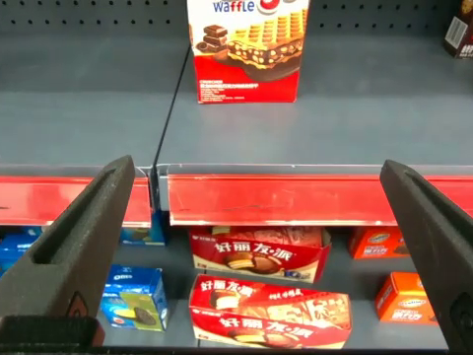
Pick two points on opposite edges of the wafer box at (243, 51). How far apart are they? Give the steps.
Actual size ≈ 10.3 cm
Opposite edges: (193, 51), (303, 51)
Size in the image = 303 − 193 = 110 px
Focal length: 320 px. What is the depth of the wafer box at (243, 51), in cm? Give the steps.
Distance from the camera = focal length × actual size / size in the image = 320 × 10.3 / 110 = 30.0 cm
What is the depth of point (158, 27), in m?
0.470
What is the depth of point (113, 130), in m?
0.298
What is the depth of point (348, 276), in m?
0.639
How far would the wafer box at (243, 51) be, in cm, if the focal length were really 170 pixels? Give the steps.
Distance from the camera = focal length × actual size / size in the image = 170 × 10.3 / 110 = 15.9 cm
